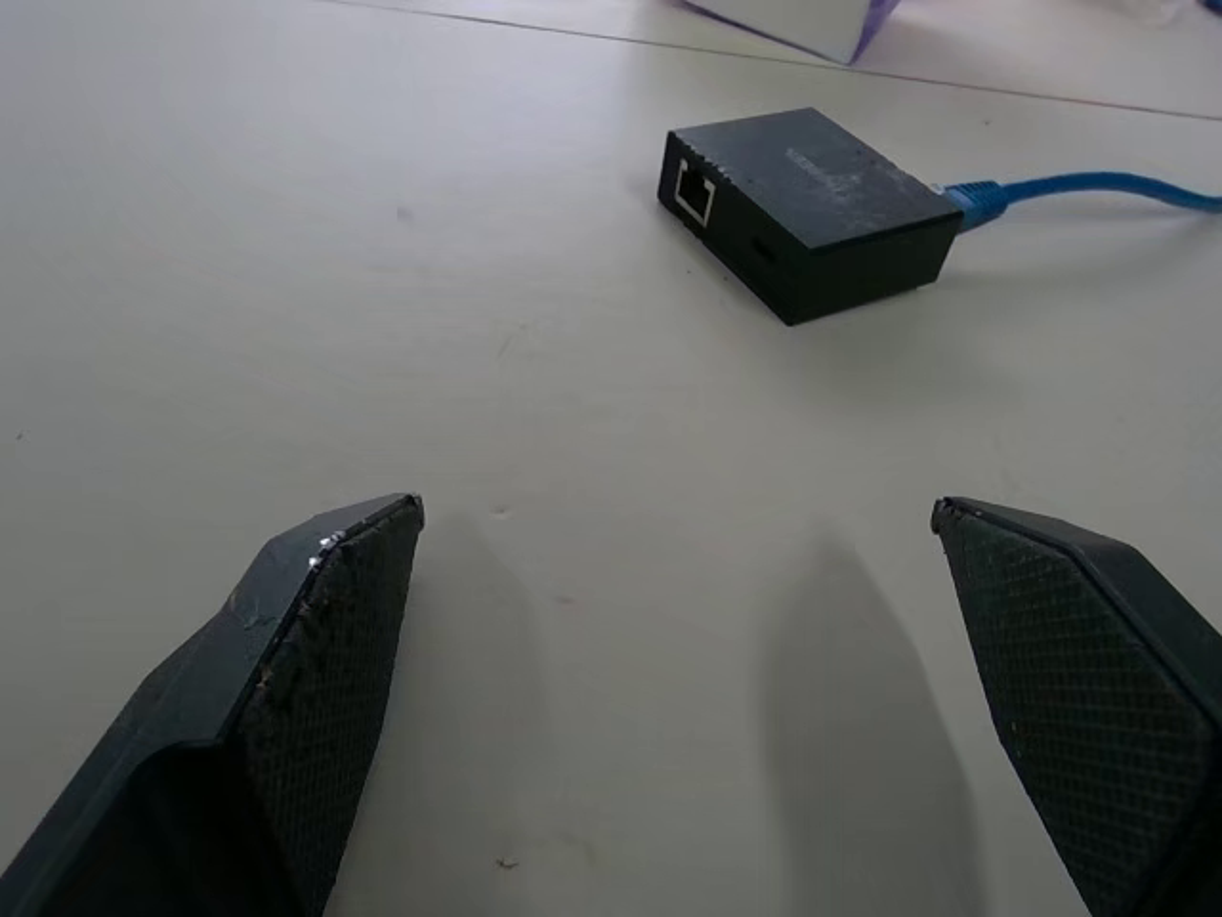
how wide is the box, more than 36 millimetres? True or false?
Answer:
True
